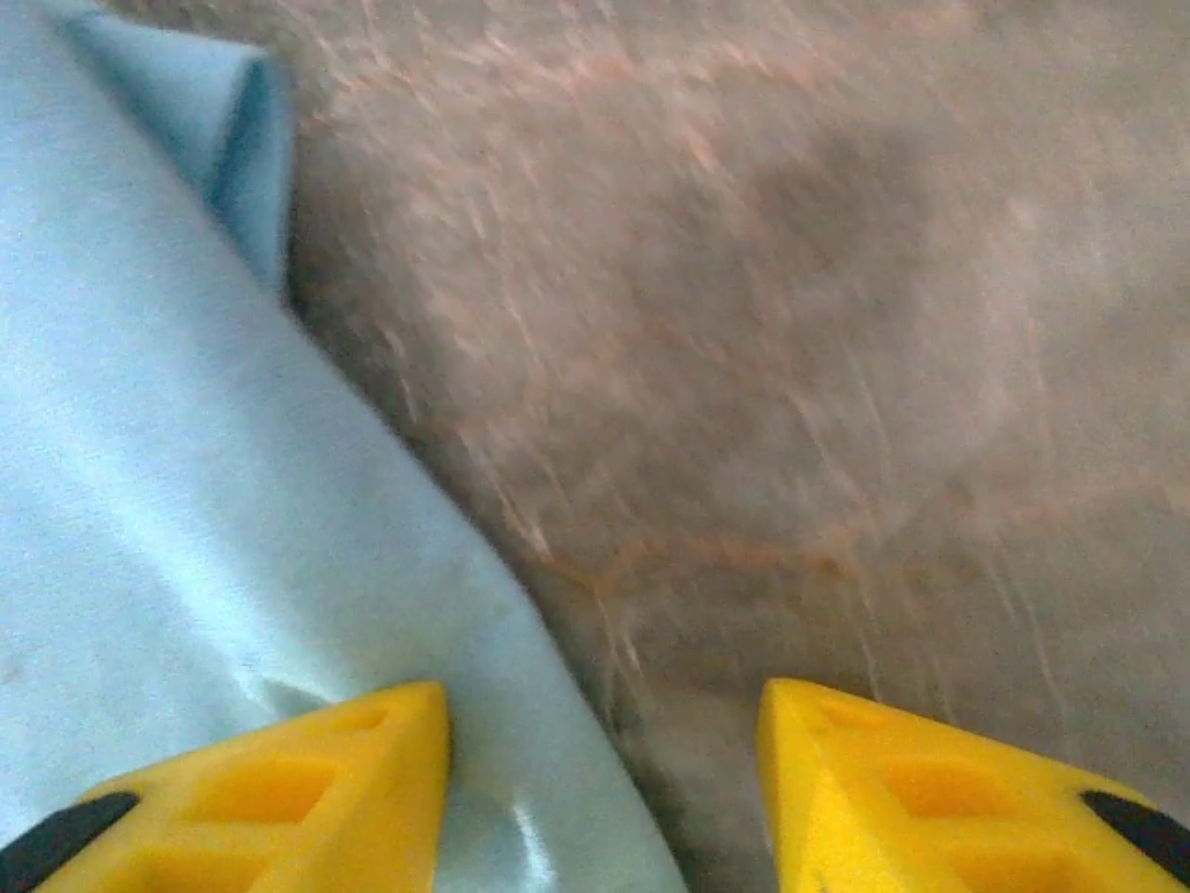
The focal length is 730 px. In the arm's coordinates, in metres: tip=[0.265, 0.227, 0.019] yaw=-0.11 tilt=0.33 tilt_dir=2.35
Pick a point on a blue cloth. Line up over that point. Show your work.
Blue cloth: pixel (229, 557)
Spot straight below the gripper: (609, 704)
Gap right in the image ≈ -0.044 m
Gap up in the image ≈ 0.022 m
Image right, in the arm's axes = (cos(yaw), sin(yaw)) = (cos(-0.11), sin(-0.11)) = (0.994, -0.110)
Image up, in the arm's axes = (-sin(yaw), cos(yaw)) = (0.110, 0.994)
Move = gap right · image right + gap up · image up = -0.044 · (0.994, -0.110) + 0.022 · (0.110, 0.994) = (-0.041, 0.027) m
Goal = tip + move = (0.265, 0.227) + (-0.041, 0.027) = (0.224, 0.254) m
Length of the move = √((-0.041)² + 0.027²) = 0.049 m
Lined up before moving (within 0.02 m)? 0.049 ≥ 0.02, so no
